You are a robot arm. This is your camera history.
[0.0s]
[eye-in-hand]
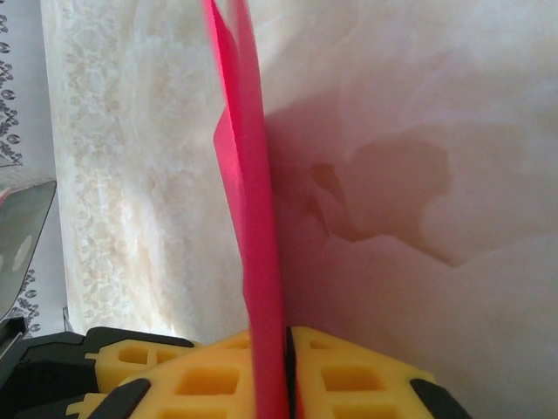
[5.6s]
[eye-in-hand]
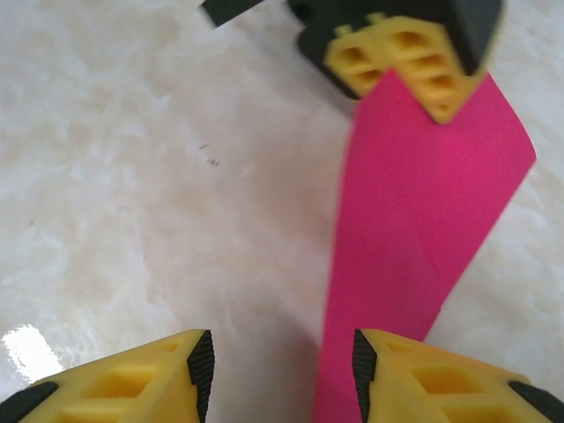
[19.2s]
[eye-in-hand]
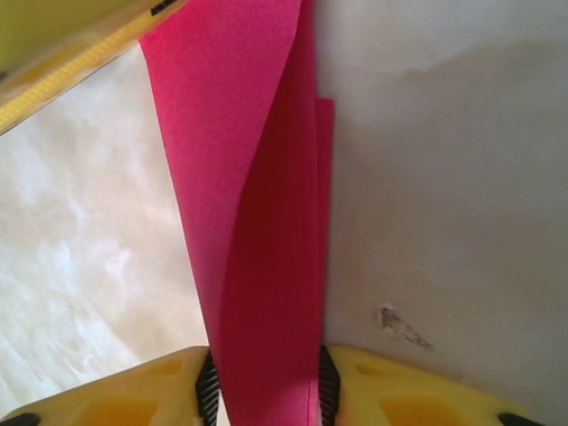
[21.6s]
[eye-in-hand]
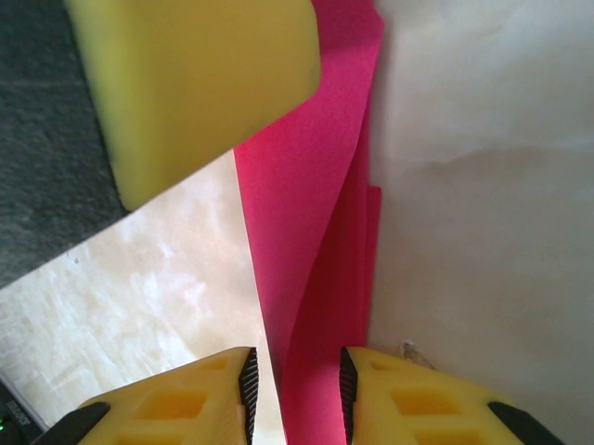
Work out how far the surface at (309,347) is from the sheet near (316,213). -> 37 mm
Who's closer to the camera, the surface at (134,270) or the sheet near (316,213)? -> the sheet near (316,213)
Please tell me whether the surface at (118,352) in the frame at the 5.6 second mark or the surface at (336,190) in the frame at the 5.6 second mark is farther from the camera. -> the surface at (336,190) in the frame at the 5.6 second mark
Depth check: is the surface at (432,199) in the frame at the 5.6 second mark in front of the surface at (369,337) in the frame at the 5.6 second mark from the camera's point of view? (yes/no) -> no
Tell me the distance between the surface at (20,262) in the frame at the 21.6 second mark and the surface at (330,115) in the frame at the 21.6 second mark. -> 62 mm
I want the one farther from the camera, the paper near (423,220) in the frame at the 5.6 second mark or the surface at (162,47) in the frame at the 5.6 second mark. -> the surface at (162,47) in the frame at the 5.6 second mark
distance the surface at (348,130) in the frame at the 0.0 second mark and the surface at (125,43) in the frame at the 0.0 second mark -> 184 mm
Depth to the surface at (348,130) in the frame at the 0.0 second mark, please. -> 88 mm
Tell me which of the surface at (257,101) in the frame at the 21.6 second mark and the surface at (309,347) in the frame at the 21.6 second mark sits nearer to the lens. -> the surface at (257,101) in the frame at the 21.6 second mark
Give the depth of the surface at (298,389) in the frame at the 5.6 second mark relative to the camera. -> 132 mm
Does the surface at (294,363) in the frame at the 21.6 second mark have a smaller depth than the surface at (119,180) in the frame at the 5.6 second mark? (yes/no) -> yes
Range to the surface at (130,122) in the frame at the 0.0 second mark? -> 215 mm
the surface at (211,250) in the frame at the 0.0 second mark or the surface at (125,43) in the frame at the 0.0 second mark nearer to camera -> the surface at (211,250) in the frame at the 0.0 second mark
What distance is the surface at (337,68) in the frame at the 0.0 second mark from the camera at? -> 89 mm
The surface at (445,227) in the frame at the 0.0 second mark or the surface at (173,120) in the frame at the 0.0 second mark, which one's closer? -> the surface at (445,227) in the frame at the 0.0 second mark
